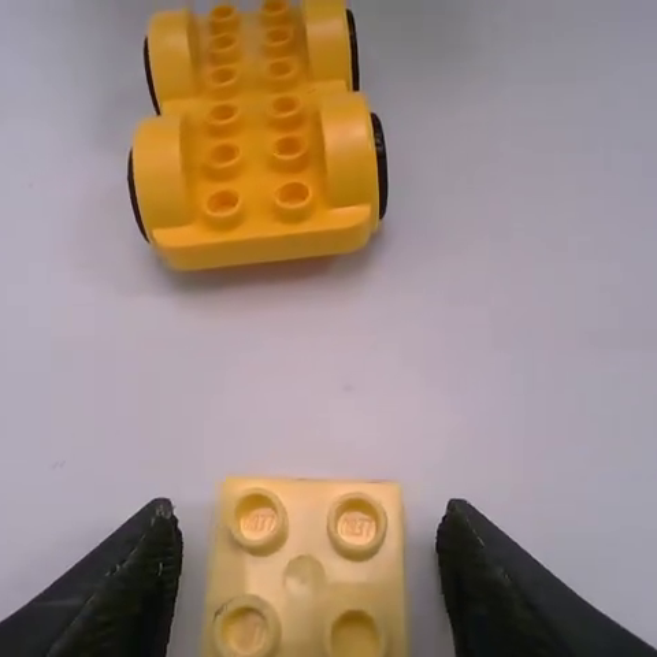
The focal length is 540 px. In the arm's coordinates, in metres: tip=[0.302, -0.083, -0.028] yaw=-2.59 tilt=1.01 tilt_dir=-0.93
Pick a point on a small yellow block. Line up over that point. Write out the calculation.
Small yellow block: pixel (307, 581)
Spot straight below the gripper: (306, 527)
Error right in the picture ≈ 0.001 m
Error up in the picture ≈ -0.010 m
Picture right, in the arm's axes = (cos(yaw), sin(yaw)) = (cos(-2.59), sin(-2.59)) = (-0.852, -0.524)
Picture up, in the arm's axes = (-sin(yaw), cos(yaw)) = (0.524, -0.852)
Move = error right × picture right + error up × picture up = 0.001 × (-0.852, -0.524) + (-0.010) × (0.524, -0.852) = (-0.006, 0.008) m
Target = tip + move = (0.302, -0.083) + (-0.006, 0.008) = (0.296, -0.075) m
Distance to move = √((-0.006)² + 0.008²) = 0.010 m
Lined up to begin with (within 0.02 m)? 0.010 < 0.02, so yes
